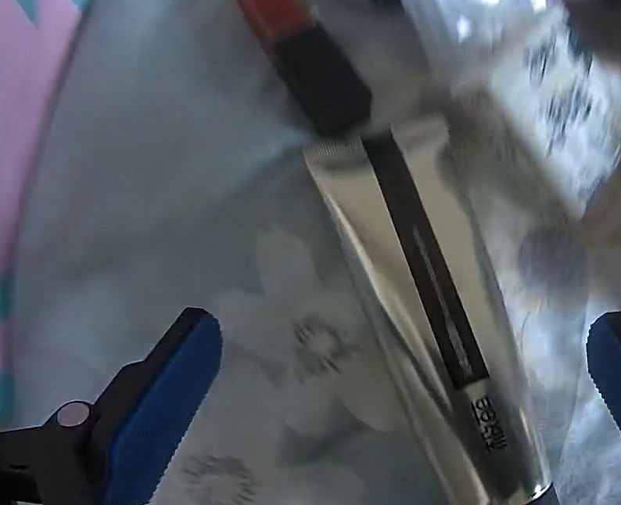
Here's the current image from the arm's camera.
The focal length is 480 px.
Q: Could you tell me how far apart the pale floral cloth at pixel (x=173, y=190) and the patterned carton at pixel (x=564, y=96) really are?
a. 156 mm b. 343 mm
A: a
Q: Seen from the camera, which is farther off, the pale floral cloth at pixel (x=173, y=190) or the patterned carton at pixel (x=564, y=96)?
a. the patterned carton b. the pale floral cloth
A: b
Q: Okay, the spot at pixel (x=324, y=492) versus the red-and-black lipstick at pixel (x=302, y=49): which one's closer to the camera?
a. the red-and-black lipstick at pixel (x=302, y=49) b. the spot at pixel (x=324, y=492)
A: b
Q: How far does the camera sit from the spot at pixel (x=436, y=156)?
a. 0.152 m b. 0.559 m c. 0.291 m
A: a
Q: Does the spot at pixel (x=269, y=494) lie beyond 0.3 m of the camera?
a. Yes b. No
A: b
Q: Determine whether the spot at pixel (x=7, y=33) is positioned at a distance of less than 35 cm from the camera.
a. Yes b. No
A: a
